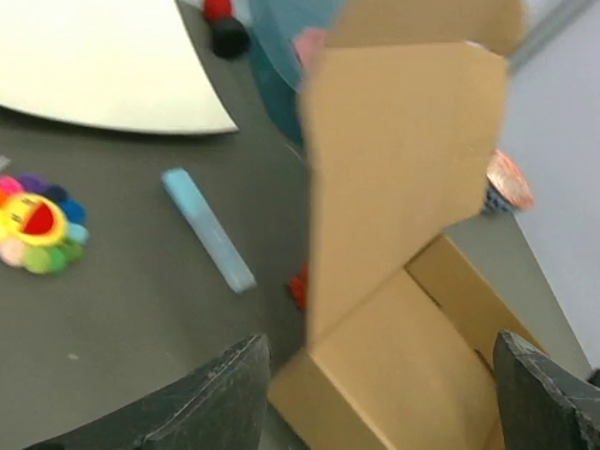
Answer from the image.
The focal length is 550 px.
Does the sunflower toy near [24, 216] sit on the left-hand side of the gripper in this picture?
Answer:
yes
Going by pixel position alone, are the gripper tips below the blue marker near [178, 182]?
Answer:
yes
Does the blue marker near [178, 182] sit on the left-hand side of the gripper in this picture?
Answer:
yes
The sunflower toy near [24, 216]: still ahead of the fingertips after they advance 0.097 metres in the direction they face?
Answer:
yes
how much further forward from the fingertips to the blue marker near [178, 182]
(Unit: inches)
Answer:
~10.8 inches
